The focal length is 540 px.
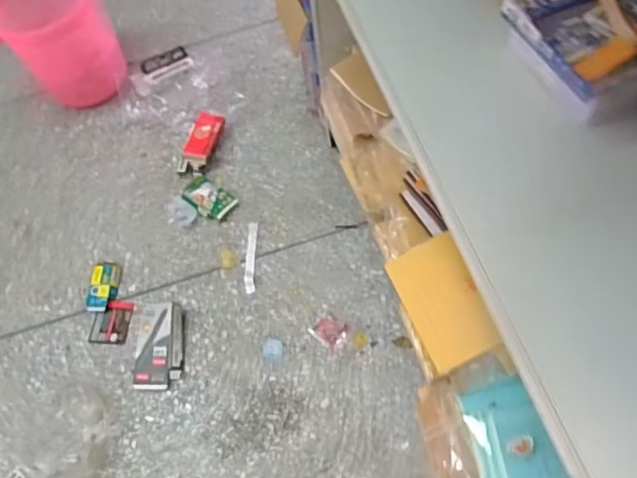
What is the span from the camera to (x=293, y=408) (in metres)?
1.132

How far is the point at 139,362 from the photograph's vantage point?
119.3 cm

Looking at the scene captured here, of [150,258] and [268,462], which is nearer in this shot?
[268,462]

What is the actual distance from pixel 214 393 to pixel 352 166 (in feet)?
1.863

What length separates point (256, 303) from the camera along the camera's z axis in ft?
4.091

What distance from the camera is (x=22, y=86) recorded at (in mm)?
1570

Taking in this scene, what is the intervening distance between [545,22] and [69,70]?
1.296 meters

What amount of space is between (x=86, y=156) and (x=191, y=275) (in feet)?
1.557

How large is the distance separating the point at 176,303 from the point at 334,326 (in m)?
0.372

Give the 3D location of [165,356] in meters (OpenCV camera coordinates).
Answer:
(-0.345, 0.265, 1.193)

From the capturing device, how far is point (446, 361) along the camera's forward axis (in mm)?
743

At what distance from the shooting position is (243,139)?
1.469 metres

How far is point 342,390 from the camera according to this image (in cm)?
114.3

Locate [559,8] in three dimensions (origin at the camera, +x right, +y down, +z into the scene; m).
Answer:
(0.274, -0.263, 0.645)

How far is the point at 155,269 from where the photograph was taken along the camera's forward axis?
51.95 inches

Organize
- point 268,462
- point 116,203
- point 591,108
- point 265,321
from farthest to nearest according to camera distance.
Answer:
point 116,203, point 265,321, point 268,462, point 591,108

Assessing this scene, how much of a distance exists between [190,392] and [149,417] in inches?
4.12

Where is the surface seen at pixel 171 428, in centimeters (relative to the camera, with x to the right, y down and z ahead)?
(-31.7, 40.8, 113.6)

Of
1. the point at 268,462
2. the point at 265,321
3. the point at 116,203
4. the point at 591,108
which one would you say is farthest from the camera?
the point at 116,203

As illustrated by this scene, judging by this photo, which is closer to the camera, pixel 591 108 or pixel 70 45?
pixel 591 108

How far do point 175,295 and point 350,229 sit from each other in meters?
0.447

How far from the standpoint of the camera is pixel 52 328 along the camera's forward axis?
1270mm

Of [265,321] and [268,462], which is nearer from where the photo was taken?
[268,462]
